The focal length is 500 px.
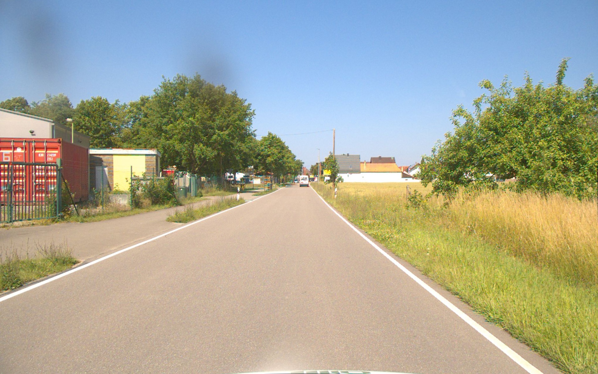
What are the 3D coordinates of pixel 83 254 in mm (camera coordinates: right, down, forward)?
(-4588, 1398, 10459)

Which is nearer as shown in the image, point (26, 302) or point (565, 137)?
point (26, 302)

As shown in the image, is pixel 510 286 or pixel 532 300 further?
pixel 510 286

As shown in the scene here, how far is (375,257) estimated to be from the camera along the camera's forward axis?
10.5 metres

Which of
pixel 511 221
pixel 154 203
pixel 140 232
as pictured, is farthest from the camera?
pixel 154 203

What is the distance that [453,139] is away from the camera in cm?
1861

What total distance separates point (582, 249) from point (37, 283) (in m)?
8.43

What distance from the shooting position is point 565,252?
337 inches

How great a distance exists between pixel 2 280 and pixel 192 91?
179 ft

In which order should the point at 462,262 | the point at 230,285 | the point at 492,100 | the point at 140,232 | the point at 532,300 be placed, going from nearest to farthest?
the point at 532,300, the point at 230,285, the point at 462,262, the point at 140,232, the point at 492,100

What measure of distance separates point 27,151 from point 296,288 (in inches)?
674

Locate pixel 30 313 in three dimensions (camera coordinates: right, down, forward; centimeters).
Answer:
(-317, 143, 583)

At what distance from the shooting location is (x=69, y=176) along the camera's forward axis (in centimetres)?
2173

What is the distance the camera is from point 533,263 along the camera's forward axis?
7899mm

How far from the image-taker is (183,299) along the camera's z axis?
21.5ft

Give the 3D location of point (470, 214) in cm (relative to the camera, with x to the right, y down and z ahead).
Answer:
(471, 82, 1427)

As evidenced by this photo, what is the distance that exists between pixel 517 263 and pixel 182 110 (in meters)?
54.5

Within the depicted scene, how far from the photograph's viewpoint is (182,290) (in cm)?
715

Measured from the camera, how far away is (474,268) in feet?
25.8

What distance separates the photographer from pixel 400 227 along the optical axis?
14847 millimetres

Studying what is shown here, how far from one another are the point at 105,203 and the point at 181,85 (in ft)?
128

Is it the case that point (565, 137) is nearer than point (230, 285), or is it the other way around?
point (230, 285)

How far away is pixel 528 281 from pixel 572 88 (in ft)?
46.8
